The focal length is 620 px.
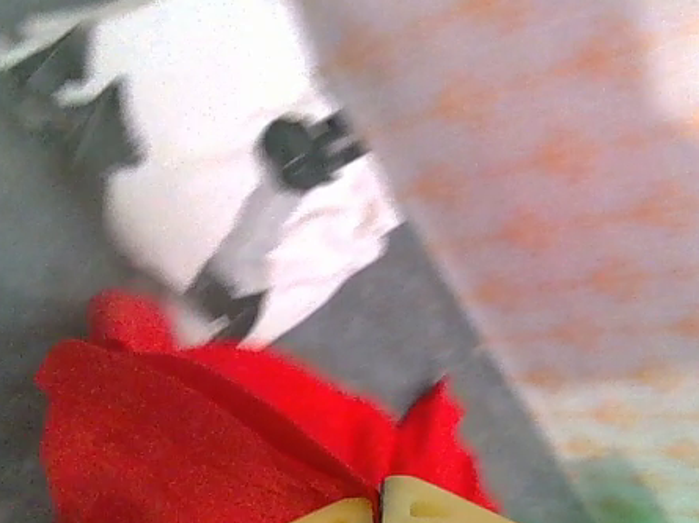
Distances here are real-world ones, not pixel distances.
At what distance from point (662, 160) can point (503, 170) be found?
0.128 metres

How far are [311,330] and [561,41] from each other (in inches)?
11.21

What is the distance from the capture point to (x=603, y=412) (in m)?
0.712

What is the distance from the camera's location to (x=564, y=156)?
507 mm

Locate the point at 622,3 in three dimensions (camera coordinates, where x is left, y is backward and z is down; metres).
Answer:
(-0.182, -0.409, -0.172)

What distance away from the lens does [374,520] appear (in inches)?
3.10

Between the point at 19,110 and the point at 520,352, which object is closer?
the point at 19,110

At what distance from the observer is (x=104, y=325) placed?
35.7 centimetres

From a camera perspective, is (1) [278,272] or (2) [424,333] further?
(2) [424,333]

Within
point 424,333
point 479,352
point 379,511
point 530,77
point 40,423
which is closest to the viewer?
point 379,511

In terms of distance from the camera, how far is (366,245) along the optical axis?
50.9cm

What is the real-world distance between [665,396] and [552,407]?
0.141m

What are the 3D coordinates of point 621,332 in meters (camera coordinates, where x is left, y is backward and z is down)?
(-0.276, -0.614, 0.072)

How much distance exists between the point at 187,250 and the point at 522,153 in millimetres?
296

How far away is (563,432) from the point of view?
77.7cm

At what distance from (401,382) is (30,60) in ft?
1.273

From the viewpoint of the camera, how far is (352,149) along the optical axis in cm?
48.3

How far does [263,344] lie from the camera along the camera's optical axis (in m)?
0.443

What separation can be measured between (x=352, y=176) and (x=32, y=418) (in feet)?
0.900

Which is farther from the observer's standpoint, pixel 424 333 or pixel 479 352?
pixel 479 352

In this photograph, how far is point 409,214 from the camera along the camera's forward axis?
0.606 meters

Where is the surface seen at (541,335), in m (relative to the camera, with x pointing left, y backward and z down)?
(-0.211, -0.668, 0.081)

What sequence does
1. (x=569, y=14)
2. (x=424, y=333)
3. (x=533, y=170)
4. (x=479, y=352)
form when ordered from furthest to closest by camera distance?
(x=479, y=352)
(x=424, y=333)
(x=533, y=170)
(x=569, y=14)
